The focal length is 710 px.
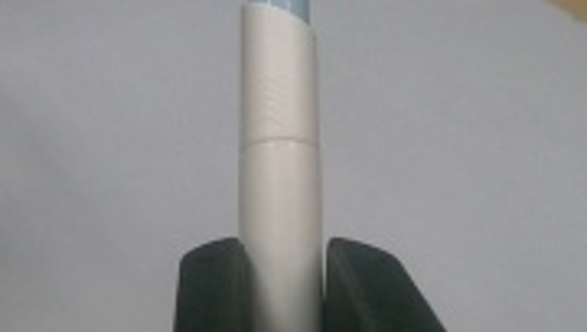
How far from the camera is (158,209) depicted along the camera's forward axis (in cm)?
30.7

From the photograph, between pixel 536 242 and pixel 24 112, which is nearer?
pixel 536 242

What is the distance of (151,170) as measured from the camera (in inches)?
12.77

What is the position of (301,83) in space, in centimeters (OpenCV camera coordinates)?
(0.1, -1.2, 10.7)

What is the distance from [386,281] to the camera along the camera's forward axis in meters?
0.09

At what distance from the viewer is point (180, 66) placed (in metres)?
0.38

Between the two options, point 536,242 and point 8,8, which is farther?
point 8,8

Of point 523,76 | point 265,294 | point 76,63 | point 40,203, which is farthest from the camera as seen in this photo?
point 523,76

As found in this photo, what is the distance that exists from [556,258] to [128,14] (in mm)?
264

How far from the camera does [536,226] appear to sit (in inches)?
12.73

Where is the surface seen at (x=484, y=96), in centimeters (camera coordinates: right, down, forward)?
(9.7, -3.5, 38.8)

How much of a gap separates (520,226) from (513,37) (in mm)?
148

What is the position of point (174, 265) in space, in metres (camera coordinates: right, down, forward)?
(-0.049, 0.041, 0.286)

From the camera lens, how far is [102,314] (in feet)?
0.86

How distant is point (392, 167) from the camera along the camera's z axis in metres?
0.34

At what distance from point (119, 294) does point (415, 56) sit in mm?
221

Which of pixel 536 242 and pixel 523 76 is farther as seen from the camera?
pixel 523 76

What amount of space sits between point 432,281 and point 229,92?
145 millimetres

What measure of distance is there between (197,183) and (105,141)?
0.173ft

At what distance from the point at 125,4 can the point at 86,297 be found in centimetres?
21.3

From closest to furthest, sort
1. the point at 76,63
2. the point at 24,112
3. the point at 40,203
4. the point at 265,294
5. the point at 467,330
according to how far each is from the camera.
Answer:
the point at 265,294
the point at 467,330
the point at 40,203
the point at 24,112
the point at 76,63

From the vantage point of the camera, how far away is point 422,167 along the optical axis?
34.4 cm

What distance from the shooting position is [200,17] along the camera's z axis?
1.377 ft
